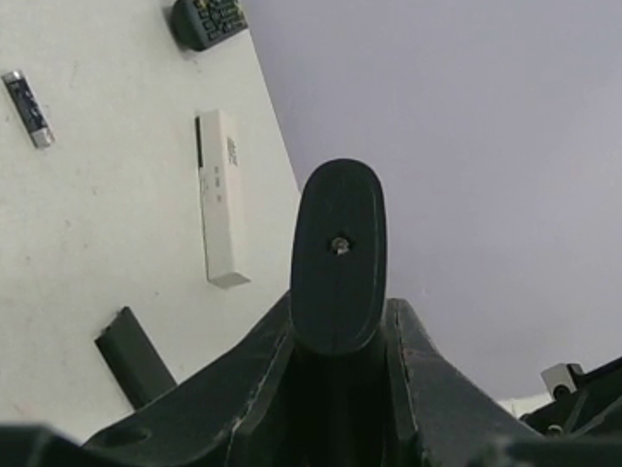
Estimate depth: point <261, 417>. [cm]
8.1 centimetres

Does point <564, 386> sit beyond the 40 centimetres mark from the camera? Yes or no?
no

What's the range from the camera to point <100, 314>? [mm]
401 millimetres

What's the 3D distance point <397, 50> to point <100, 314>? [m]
0.519 metres

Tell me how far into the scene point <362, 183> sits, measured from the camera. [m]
0.109 metres

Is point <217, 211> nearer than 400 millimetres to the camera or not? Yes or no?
no

